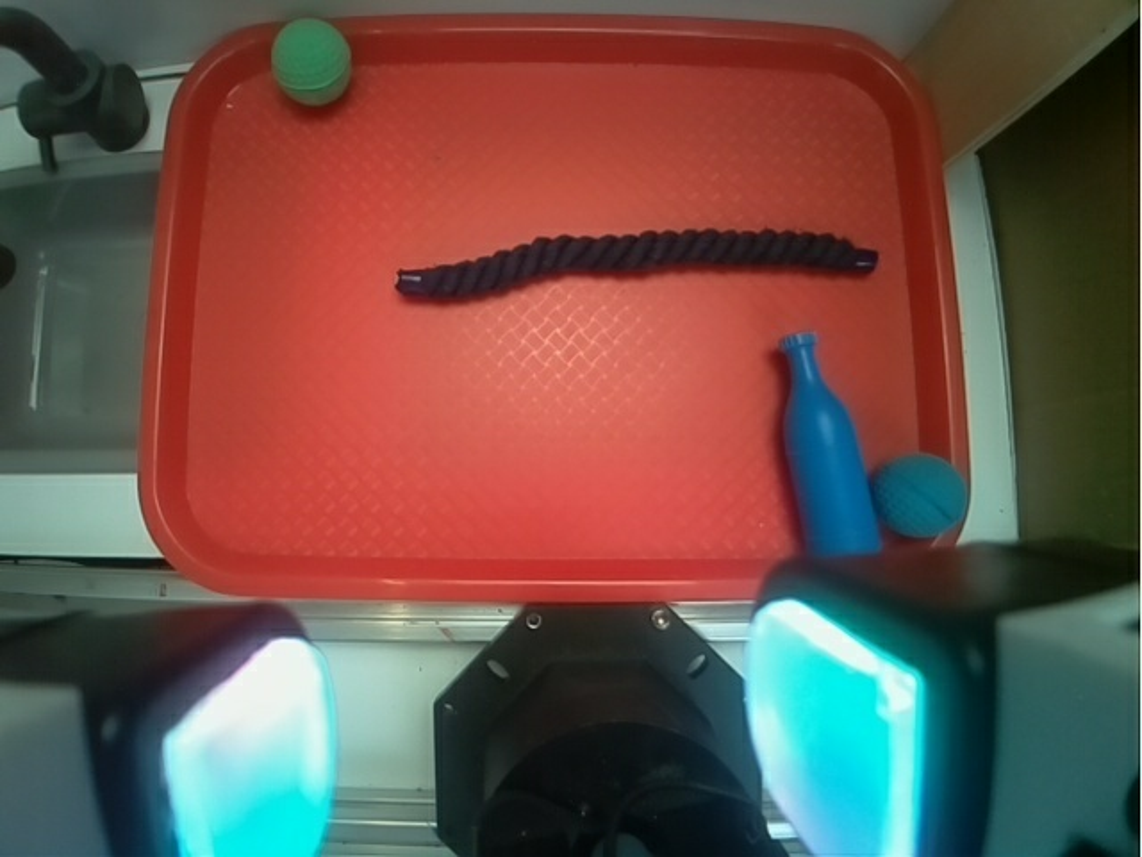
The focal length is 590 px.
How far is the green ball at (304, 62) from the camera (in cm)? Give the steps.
True span ≈ 4.0 cm
Edges: (272, 62), (350, 62)
Span in pixels = 350 − 272 = 78 px
Depth = focal length × true span ÷ span in pixels = 590 × 4.0 ÷ 78 = 30.3 cm
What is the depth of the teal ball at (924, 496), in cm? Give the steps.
True span ≈ 4.4 cm
Edges: (873, 496), (968, 496)
Span in pixels = 968 − 873 = 95 px
Depth = focal length × true span ÷ span in pixels = 590 × 4.4 ÷ 95 = 27.3 cm
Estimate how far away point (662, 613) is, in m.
0.286
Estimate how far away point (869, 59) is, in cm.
30.0
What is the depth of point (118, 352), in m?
0.311
